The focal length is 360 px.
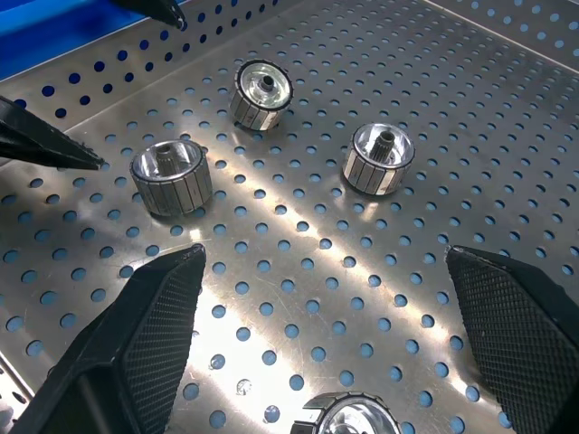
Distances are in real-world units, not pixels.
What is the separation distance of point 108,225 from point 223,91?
124 mm

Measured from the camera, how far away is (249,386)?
0.154m

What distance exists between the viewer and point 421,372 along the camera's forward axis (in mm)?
164

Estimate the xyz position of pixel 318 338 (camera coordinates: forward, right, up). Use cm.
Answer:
(16.8, 1.7, -5.8)

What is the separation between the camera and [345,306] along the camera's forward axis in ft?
0.581

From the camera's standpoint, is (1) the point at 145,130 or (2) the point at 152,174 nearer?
(2) the point at 152,174

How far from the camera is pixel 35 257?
172mm

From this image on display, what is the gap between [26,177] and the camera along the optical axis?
19.4cm

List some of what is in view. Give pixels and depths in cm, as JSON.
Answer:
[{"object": "roller", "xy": [352, 420], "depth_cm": 13.8}]

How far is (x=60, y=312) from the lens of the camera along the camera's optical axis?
0.160 m

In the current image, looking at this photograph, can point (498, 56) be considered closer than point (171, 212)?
No

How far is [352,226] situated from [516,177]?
5.09 inches

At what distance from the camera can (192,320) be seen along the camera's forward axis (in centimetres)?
9.2

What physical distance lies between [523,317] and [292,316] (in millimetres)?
114

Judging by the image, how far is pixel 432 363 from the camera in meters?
0.167

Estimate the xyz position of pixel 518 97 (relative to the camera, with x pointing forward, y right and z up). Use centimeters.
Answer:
(28.6, 19.1, 9.6)

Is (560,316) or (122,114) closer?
(560,316)

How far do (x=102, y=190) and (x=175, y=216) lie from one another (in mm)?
44
